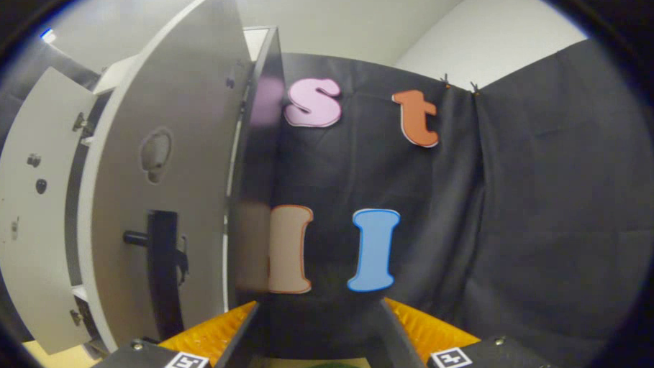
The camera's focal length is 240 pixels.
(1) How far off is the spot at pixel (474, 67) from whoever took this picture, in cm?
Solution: 95.0
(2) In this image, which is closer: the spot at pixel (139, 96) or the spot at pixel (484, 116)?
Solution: spot at pixel (139, 96)
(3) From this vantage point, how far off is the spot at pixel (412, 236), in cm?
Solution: 74.6
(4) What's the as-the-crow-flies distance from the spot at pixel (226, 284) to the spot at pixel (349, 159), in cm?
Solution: 56.6
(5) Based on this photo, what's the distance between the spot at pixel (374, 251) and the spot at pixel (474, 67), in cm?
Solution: 124.7
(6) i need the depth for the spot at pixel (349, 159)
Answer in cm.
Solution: 74.5
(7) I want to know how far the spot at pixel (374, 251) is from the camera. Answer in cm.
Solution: 71.8
